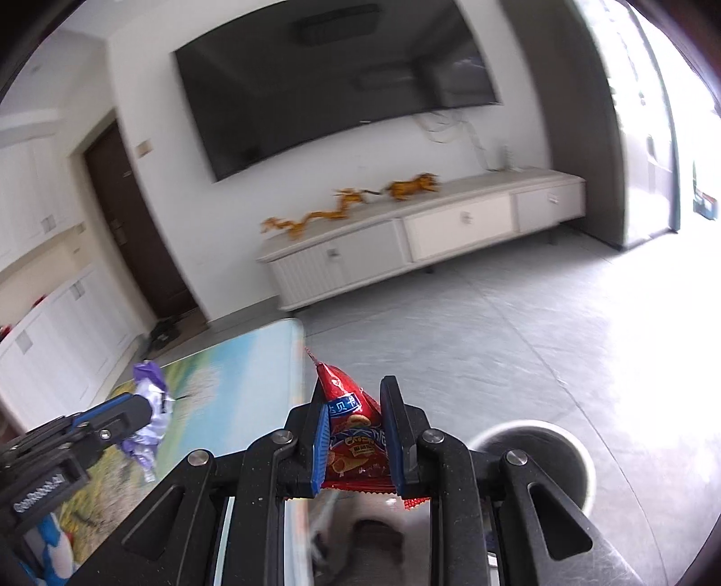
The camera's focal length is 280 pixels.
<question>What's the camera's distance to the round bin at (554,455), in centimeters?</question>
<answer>33.6 cm.</answer>
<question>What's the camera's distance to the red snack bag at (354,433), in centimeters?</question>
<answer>10.5 cm.</answer>
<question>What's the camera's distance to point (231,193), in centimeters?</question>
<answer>122.8 cm.</answer>
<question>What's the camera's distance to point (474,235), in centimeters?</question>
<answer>121.2 cm.</answer>
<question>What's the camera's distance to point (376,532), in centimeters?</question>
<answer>40.9 cm.</answer>
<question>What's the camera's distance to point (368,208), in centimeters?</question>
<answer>124.0 cm.</answer>
